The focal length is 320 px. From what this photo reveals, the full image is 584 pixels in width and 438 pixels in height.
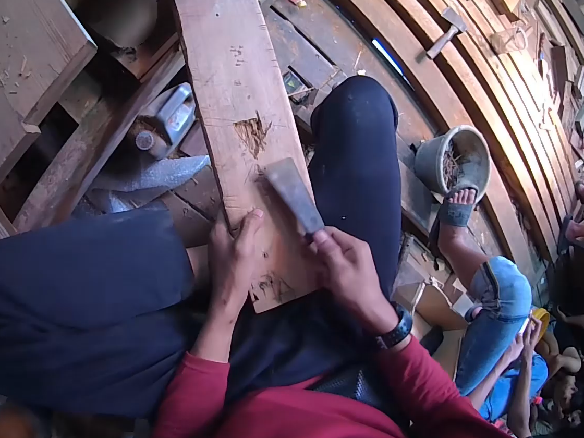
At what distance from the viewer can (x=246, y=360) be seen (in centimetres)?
41.0

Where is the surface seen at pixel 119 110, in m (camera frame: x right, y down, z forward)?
(-0.288, -0.181, 0.461)

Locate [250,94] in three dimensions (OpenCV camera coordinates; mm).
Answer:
(-50, -155, 380)

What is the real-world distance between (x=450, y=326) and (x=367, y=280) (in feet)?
1.76

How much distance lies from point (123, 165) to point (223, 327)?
0.65m

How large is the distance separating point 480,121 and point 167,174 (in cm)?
117.7

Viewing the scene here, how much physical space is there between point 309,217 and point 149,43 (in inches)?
13.25

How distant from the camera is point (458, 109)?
1.05m

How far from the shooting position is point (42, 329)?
0.23 meters

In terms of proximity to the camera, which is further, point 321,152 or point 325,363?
point 321,152

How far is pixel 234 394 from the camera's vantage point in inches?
15.26

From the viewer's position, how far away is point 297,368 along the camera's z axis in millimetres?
402

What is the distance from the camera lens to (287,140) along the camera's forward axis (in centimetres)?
40.2

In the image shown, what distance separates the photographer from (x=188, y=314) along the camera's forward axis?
44.7cm

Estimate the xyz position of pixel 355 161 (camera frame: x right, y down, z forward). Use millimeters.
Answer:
(88, -77, 429)

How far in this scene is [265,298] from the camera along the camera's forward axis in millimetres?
421

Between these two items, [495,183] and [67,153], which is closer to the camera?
[67,153]

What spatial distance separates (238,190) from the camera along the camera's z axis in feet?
1.28

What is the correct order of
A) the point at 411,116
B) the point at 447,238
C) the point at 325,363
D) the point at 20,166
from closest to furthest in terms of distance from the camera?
1. the point at 325,363
2. the point at 20,166
3. the point at 447,238
4. the point at 411,116

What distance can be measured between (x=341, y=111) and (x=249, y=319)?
31.9cm

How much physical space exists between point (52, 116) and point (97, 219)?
68.4 centimetres

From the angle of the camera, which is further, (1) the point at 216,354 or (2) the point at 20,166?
(2) the point at 20,166

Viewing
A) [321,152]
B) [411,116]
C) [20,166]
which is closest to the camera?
[321,152]
